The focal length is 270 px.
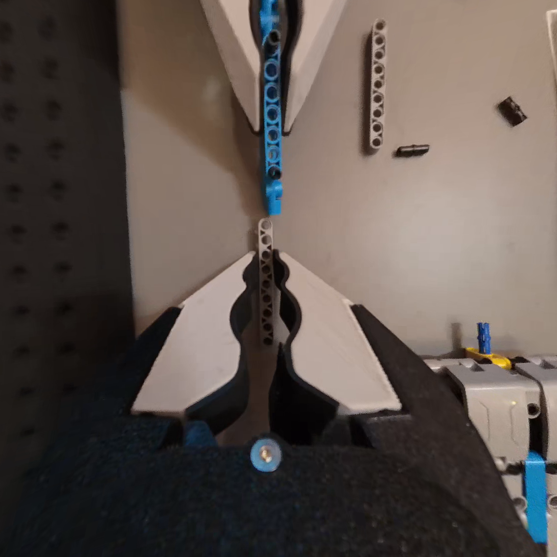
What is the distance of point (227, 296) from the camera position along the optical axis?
0.326ft

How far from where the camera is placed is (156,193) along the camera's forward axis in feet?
0.527

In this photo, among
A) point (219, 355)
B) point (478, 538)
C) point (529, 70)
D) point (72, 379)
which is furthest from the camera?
point (529, 70)

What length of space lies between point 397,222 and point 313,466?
0.471 ft

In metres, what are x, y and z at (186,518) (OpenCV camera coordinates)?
(-0.015, 0.039, 0.043)

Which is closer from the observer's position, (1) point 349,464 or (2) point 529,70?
(1) point 349,464

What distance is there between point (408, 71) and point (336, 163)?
6.7cm

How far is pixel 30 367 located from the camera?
13.9 cm

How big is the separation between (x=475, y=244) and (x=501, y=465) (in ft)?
0.358

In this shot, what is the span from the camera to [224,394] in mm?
67

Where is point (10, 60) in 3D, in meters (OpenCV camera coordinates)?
(-0.143, -0.116, 0.141)

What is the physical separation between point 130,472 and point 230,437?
125 mm

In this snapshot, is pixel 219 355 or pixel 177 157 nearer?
pixel 219 355

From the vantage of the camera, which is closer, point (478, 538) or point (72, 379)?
point (478, 538)

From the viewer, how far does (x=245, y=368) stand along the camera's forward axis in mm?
73

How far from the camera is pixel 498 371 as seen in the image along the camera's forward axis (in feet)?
0.423

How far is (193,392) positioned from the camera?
6.6 cm

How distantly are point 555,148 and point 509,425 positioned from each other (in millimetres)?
153

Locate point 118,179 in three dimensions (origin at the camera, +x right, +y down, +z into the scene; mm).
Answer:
(-93, -58, 155)

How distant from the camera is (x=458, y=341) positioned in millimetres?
159

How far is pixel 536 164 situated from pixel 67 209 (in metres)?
0.261

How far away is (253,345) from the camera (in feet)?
0.523

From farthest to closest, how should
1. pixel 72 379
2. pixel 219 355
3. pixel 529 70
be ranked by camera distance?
pixel 529 70
pixel 72 379
pixel 219 355
